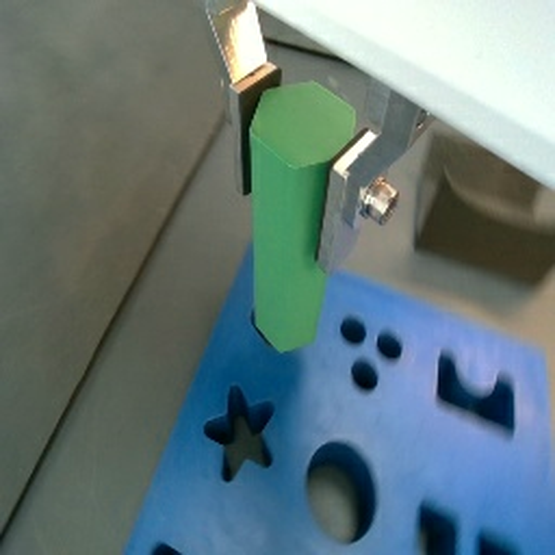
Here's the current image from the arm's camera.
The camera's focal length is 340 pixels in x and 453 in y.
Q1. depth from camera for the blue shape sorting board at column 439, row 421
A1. 22 centimeters

